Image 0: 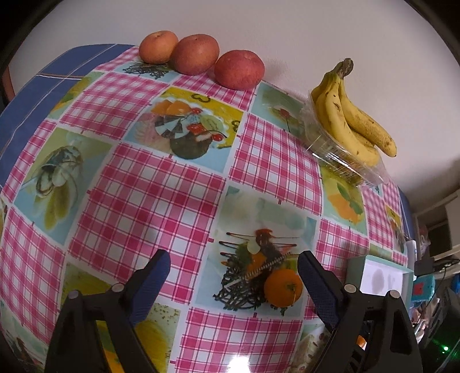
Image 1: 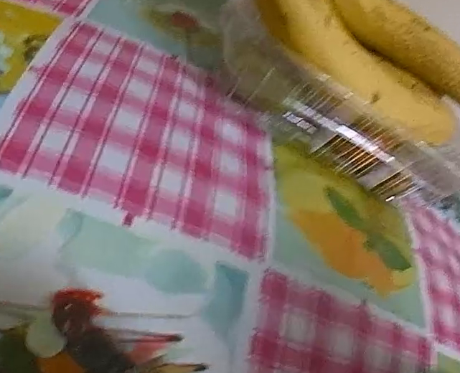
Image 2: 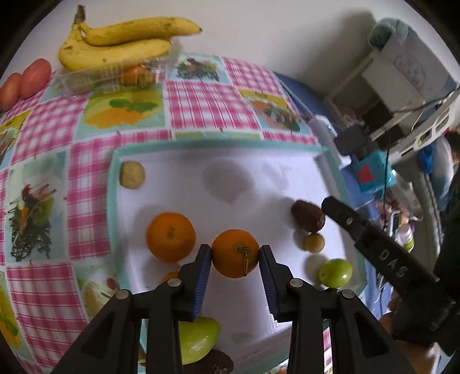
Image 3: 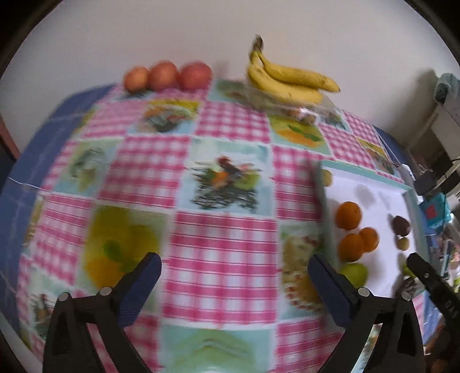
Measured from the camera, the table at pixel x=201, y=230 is 19.8 centimetres away.
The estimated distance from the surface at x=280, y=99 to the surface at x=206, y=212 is 24.0 centimetres.
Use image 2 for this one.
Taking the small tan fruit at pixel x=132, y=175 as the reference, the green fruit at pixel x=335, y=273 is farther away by 3.8 centimetres.
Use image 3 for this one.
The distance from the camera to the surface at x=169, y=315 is 14.7 centimetres.
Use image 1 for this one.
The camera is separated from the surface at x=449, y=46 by 25.8 centimetres.
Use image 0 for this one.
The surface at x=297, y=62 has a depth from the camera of 24.2 centimetres.
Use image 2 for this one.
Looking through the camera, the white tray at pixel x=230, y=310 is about 14.5 centimetres away.
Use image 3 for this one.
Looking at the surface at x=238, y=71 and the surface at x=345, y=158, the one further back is the surface at x=238, y=71.
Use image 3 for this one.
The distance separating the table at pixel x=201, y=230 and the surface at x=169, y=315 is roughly 10.4 centimetres.
